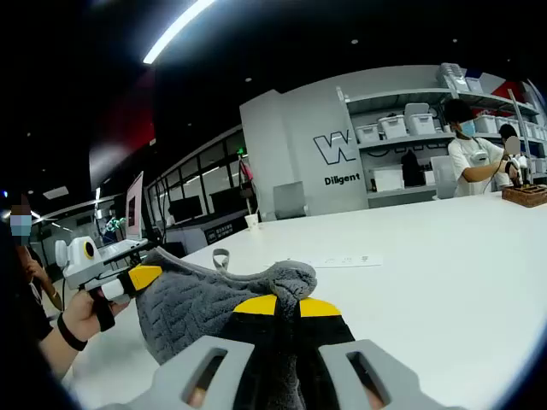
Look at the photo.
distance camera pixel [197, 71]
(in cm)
150.1 centimeters
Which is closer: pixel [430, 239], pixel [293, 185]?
Pixel [430, 239]
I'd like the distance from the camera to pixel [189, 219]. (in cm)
275.0 centimeters
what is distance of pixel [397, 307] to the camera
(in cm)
19.6 centimeters
